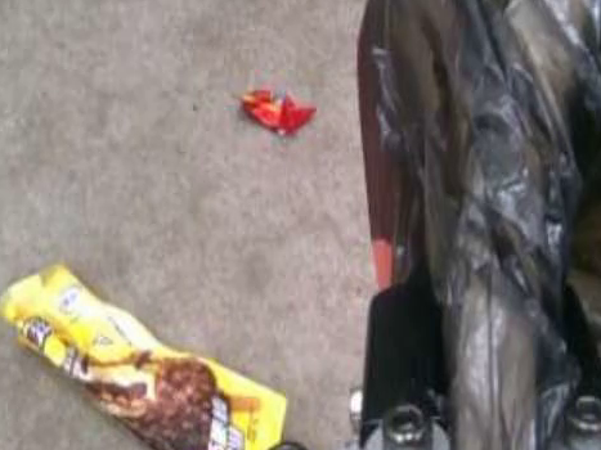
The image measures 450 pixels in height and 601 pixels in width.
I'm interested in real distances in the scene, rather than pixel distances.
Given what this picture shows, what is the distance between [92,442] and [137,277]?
0.11 m

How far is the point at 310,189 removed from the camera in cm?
60.5

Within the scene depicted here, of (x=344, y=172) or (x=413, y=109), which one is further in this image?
(x=344, y=172)

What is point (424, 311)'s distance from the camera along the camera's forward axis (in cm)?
12.4

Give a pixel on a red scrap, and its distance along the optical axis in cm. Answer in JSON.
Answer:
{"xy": [278, 111], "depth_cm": 65.2}

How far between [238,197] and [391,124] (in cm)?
44.3

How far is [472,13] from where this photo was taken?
5.00 inches

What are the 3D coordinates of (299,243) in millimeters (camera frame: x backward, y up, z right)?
(-567, -13, 1)

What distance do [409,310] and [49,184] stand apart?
49.3cm

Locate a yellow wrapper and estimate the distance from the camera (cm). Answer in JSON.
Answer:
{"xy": [146, 385], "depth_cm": 46.0}

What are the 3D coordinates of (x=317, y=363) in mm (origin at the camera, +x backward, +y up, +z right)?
(-504, -82, 15)

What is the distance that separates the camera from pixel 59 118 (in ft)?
1.99

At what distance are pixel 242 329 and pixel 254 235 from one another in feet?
0.25

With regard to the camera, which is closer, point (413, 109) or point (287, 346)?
point (413, 109)

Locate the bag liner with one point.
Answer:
[512,103]

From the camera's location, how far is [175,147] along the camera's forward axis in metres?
0.61

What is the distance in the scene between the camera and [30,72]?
2.072 feet

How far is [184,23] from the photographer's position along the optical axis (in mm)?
707

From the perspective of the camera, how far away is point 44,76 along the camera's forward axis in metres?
0.63

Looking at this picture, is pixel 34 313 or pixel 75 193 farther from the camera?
pixel 75 193
